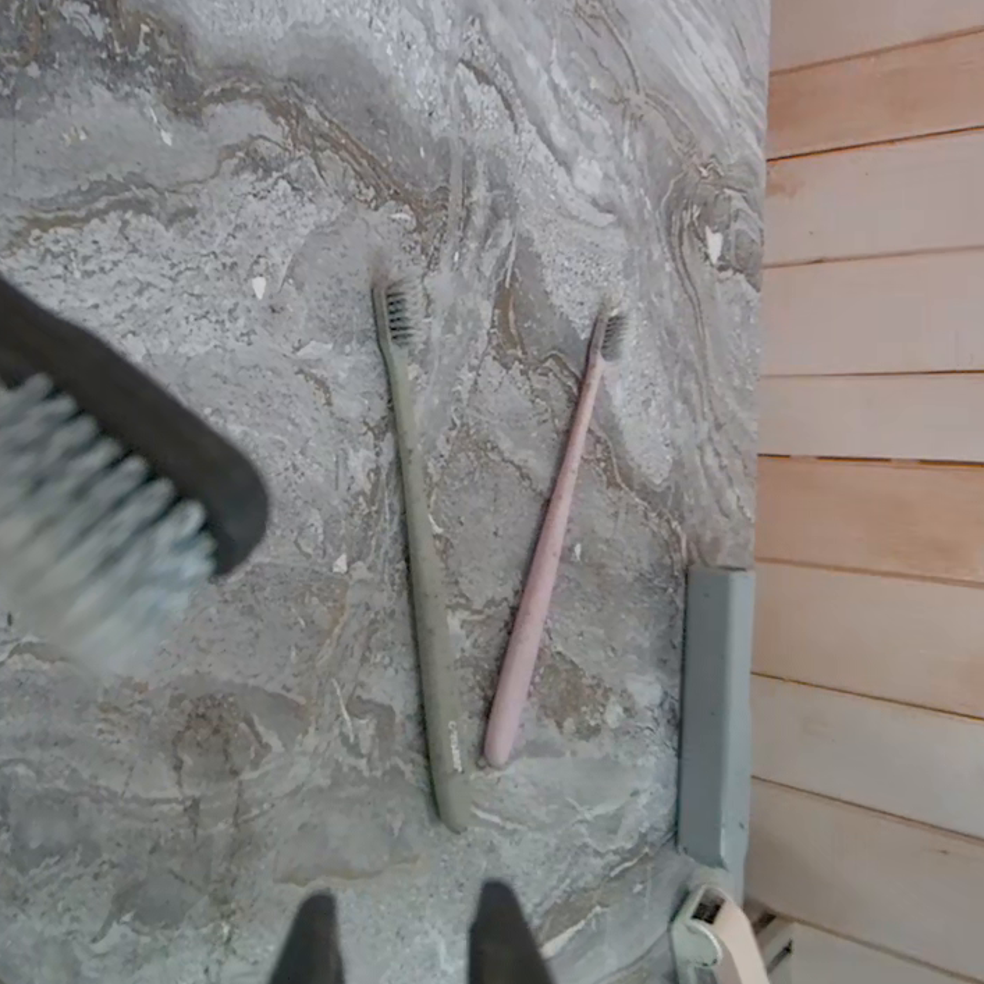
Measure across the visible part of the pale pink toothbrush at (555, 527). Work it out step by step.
Actual span ~ 18.3 cm
Edges: (492, 766), (613, 310)
Span in pixels = sqrt((613 - 492)**2 + (766 - 310)**2) = 472 px
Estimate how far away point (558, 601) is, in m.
0.392
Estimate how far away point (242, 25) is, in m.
0.263
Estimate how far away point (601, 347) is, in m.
0.406
